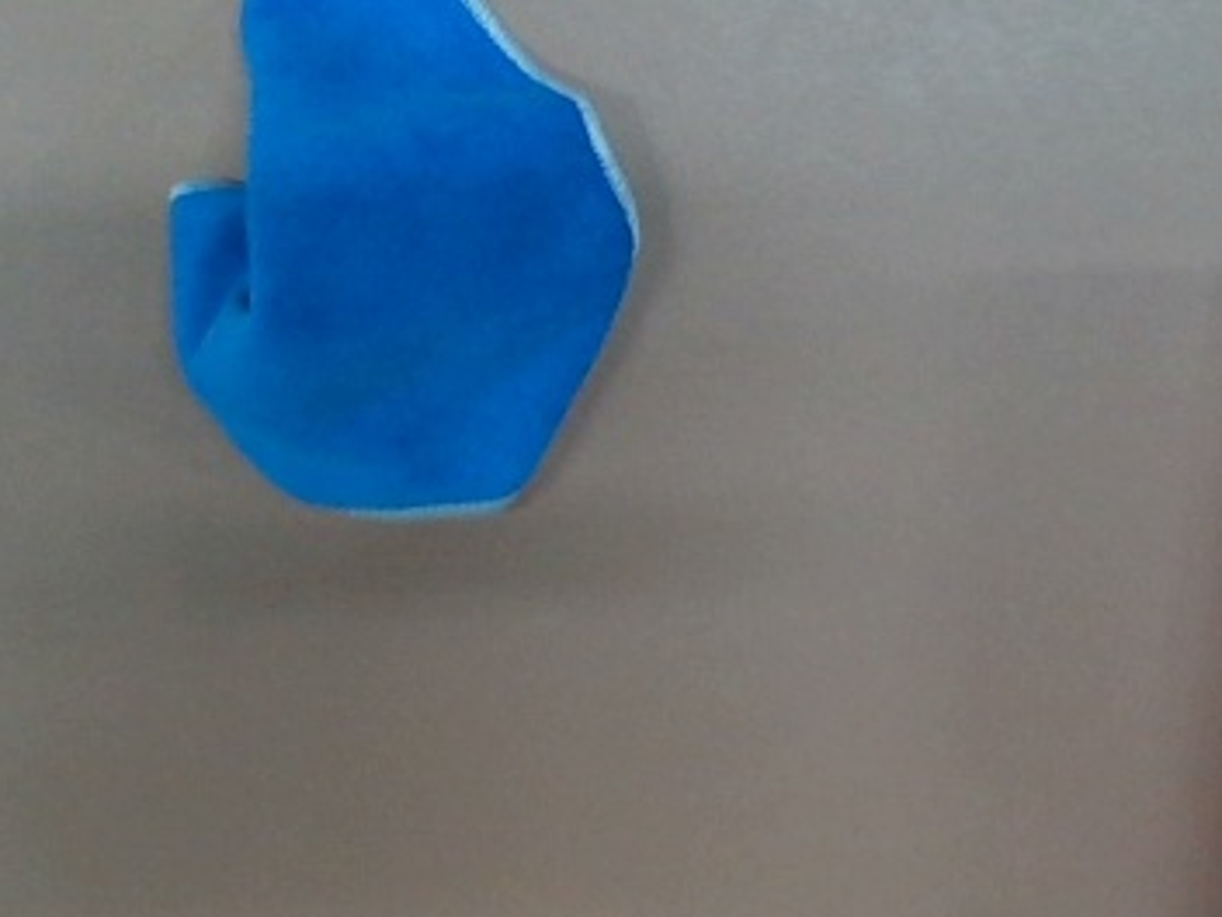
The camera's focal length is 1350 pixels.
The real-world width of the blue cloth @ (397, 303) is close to 15.4 cm.
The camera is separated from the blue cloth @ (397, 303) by 43.7 cm.
